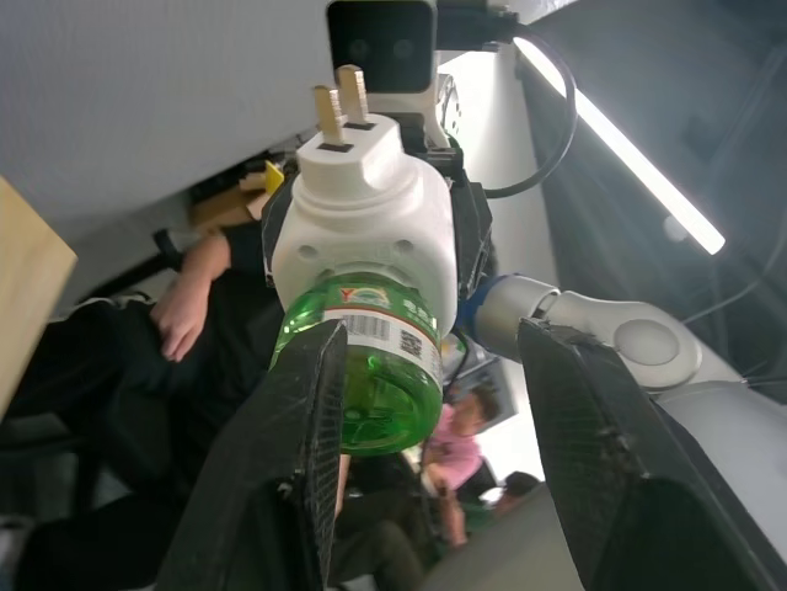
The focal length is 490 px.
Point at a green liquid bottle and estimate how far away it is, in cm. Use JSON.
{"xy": [395, 374], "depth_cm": 10.4}
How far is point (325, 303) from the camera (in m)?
0.114
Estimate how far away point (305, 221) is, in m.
0.122
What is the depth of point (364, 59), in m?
0.187
